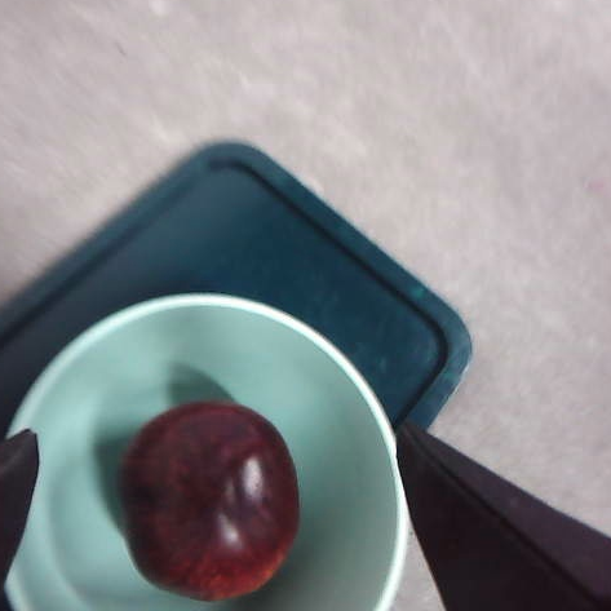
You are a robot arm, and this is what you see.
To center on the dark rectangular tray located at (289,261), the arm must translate right.
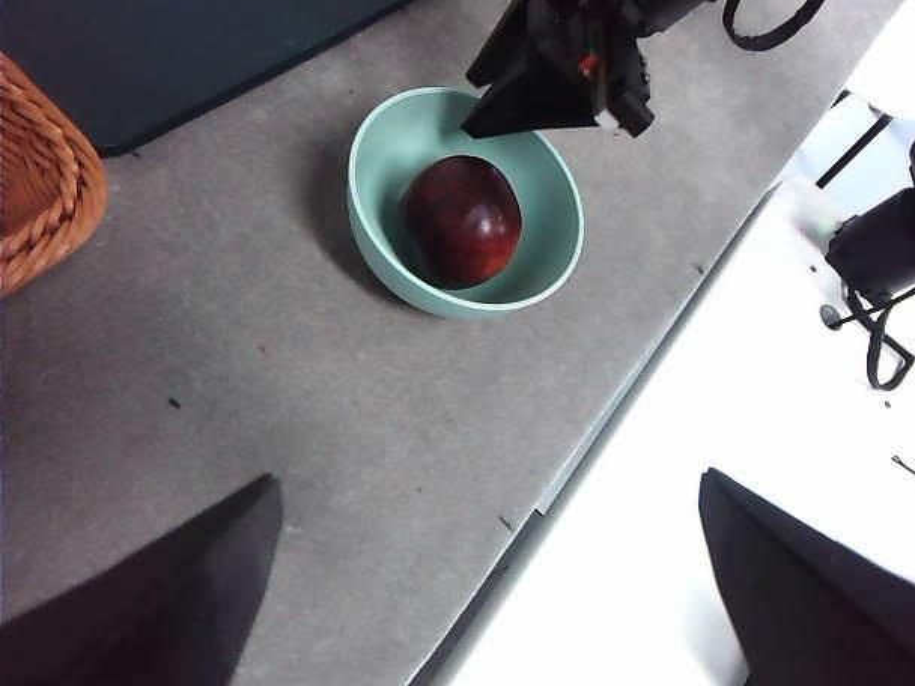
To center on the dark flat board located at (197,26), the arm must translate left.
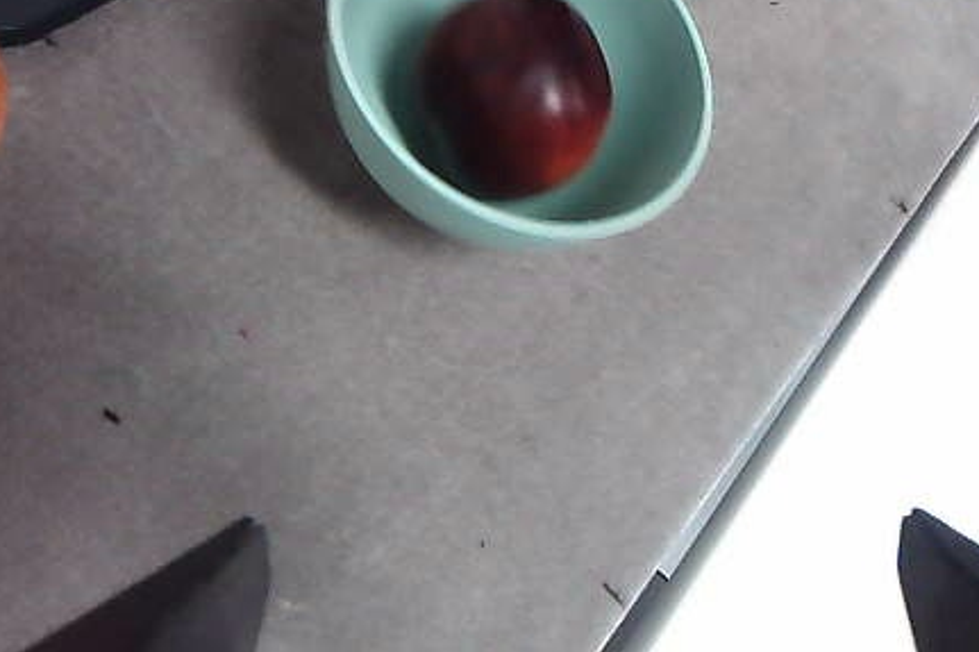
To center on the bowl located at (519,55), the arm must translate left.
